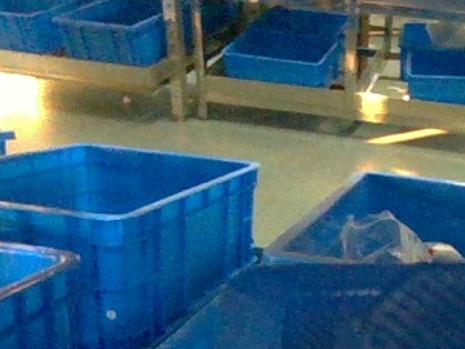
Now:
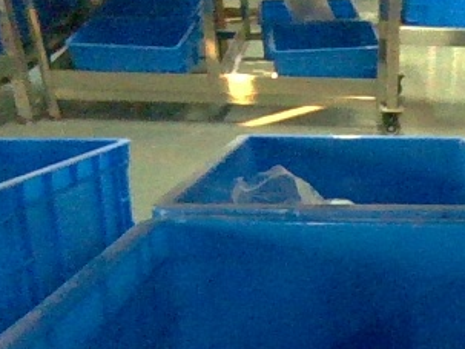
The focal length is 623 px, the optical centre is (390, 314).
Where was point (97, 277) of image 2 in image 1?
[206, 325]
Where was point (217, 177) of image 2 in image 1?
[330, 213]
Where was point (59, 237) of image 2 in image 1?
[185, 253]
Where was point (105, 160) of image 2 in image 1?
[235, 183]
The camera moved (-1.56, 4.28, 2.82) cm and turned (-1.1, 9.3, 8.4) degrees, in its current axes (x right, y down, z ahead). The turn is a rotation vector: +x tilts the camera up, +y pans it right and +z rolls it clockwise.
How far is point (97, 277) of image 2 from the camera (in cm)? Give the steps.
Same point in image 1: (206, 325)
Lens distortion: small
Corrected for the turn = (206, 325) rotated by (1.1, -9.3, -8.4) degrees = (93, 350)
Shift in y = 350 - 277 = 73 px
Pixels from centre = 350 - 314 = 36 px
Depth = (focal length · move down - pixels from centre · move ahead) / shift = (623 · 4.28 - 36 · 2.82) / 73 = (2666.44 - 101.52) / 73 = 2564.92 / 73 = 35.1 cm
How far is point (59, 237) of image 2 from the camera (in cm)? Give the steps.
Same point in image 1: (185, 253)
Lens distortion: small
Corrected for the turn = (185, 253) rotated by (1.1, -9.3, -8.4) degrees = (57, 277)
Shift in y = 277 - 237 = 40 px
Pixels from centre = 277 - 314 = -37 px
Depth = (focal length · move down - pixels from centre · move ahead) / shift = (623 · 4.28 - (-37) · 2.82) / 40 = (2666.44 - (-104.34)) / 40 = 2770.78 / 40 = 69.3 cm
